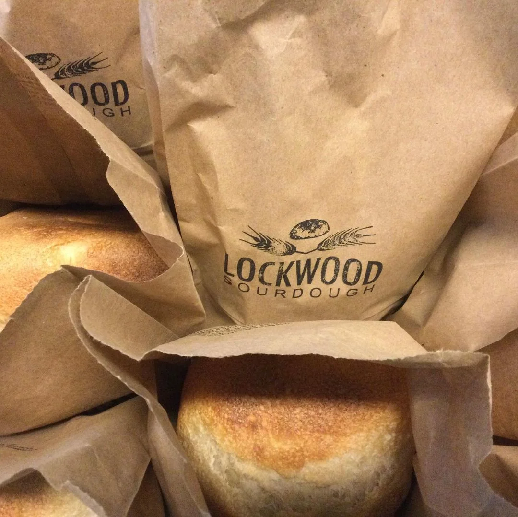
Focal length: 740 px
- distance camera to the golden brown crust at (292, 405): 15.7 in
- shallower of the point at (389, 14) and the printed logo at (305, 270): the point at (389, 14)
- the point at (187, 322) z-depth: 16.9 in
- farther from camera (the point at (11, 346) vs the point at (255, 307)): the point at (255, 307)
- distance the golden brown crust at (292, 405) to the printed logo at (305, 270): 2.9 in
- the point at (187, 322) → the point at (11, 346) length: 3.9 in
